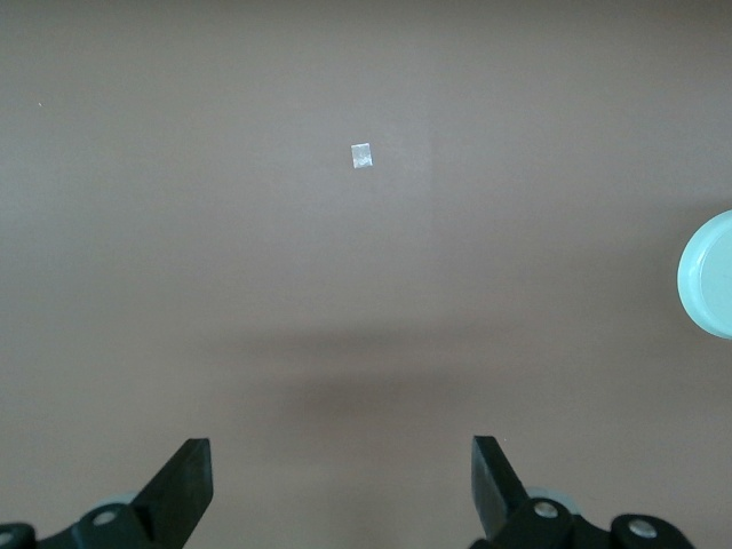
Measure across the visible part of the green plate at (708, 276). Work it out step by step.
Real size ≈ 14.4 cm
Edges: (704, 223), (704, 329)
Apparent size = 329 - 223 = 106 px
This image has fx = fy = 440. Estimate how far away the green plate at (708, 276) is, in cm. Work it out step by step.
Depth = focal length × real size / apparent size = 440 × 14.4 / 106 = 59.8 cm
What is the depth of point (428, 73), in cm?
56.8
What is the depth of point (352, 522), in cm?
64.1
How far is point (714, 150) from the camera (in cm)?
57.8
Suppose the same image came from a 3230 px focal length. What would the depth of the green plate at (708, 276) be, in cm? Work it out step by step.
Depth = focal length × real size / apparent size = 3230 × 14.4 / 106 = 438.8 cm
